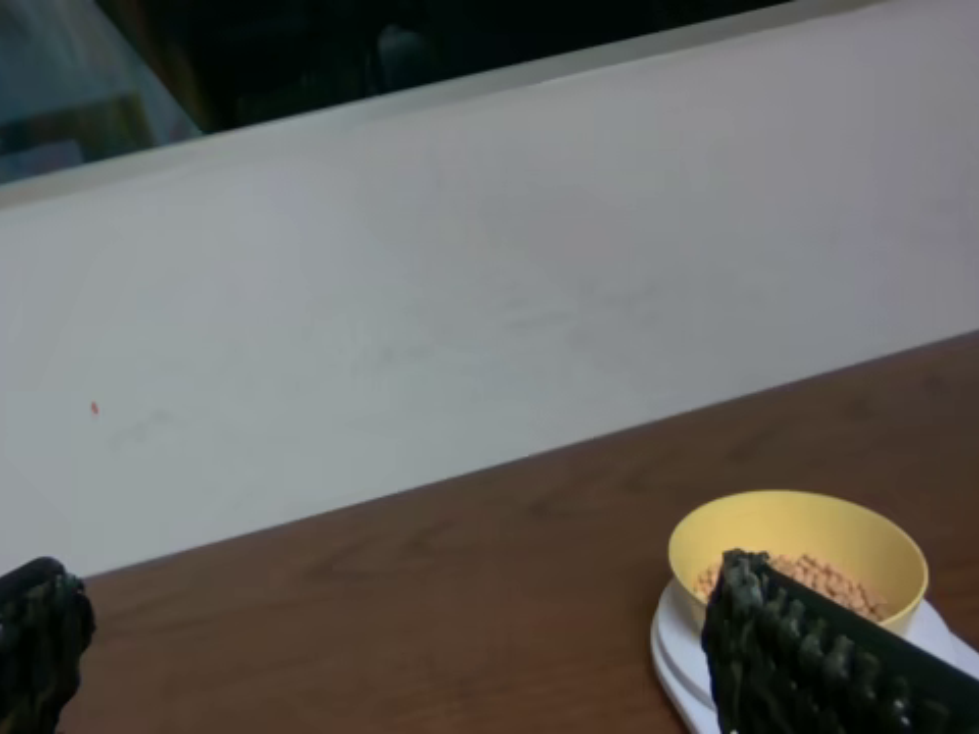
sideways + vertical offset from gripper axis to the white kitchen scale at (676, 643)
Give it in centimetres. 15.2 cm right and 22.6 cm down
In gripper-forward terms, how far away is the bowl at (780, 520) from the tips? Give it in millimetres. approx. 246 mm
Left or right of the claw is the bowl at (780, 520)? right
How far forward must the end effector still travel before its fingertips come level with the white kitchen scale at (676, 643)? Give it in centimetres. approx. 19.1 cm
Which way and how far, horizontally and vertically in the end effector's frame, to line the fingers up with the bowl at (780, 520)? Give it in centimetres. 22.8 cm right and 18.5 cm down
